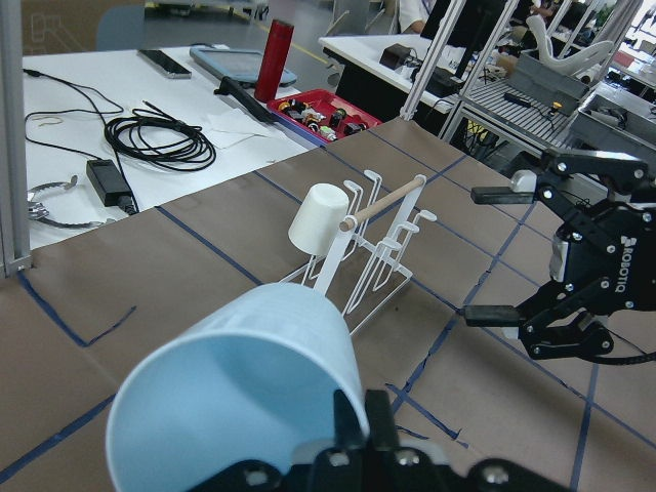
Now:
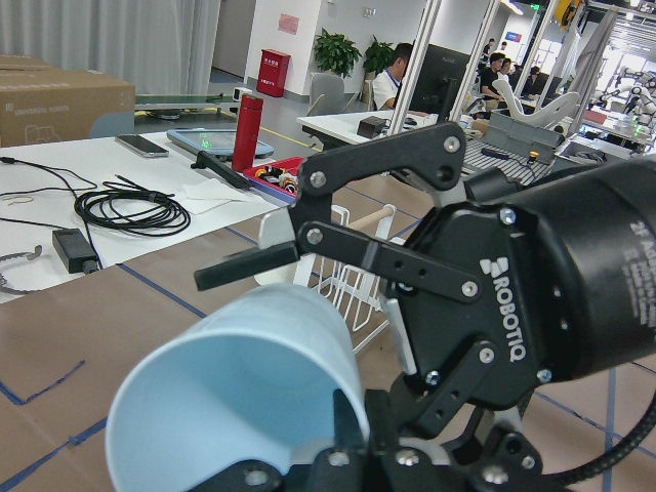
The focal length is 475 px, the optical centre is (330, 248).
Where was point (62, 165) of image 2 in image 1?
[87, 82]
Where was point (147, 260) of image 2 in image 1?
[182, 204]
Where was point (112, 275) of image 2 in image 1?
[152, 218]
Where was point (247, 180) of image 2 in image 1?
[271, 114]
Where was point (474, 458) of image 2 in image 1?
moved
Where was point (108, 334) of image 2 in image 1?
[154, 281]
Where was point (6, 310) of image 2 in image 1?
[60, 250]
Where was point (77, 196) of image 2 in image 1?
[105, 121]
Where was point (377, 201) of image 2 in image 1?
[399, 149]
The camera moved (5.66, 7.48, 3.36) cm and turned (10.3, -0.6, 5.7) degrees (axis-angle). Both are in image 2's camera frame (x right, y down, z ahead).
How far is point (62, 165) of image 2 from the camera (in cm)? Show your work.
Match in image 1: (87, 82)
Lens distortion: small
Without the rotation = (87, 82) rotated by (-10.3, 0.6, -5.7) degrees = (92, 197)
Shift in y = 197 − 165 = 32 px
Pixels from centre = 197 − 248 = -51 px
Depth = (focal length × move down − pixels from centre × move ahead) / shift = (475 × 7.48 − (-51) × 3.36) / 32 = (3553 − (-171.36)) / 32 = 3724.36 / 32 = 116.4 cm
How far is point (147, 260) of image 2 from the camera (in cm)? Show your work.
Match in image 1: (182, 204)
Lens distortion: small
Without the rotation = (182, 204) rotated by (-10.3, 0.6, -5.7) degrees = (188, 304)
Shift in y = 304 − 260 = 44 px
Pixels from centre = 304 − 248 = 56 px
Depth = (focal length × move down − pixels from centre × move ahead) / shift = (475 × 7.48 − 56 × 3.36) / 44 = (3553 − 188.16) / 44 = 3364.84 / 44 = 76.5 cm
